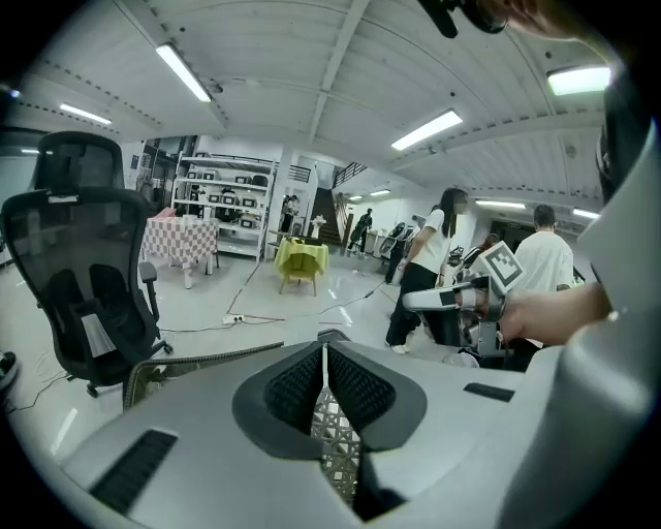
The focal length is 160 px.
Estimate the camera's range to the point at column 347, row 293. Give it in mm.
Somewhere near 2514 mm.
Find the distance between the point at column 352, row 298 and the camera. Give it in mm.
About 2394 mm from the camera.
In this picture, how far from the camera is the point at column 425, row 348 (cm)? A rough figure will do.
The point at column 425, row 348 sits about 147 cm away.
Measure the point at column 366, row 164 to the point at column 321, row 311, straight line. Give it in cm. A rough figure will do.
Looks like 338 cm.
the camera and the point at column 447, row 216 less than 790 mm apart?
No.
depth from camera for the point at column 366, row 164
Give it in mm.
Depth: 3239 mm.
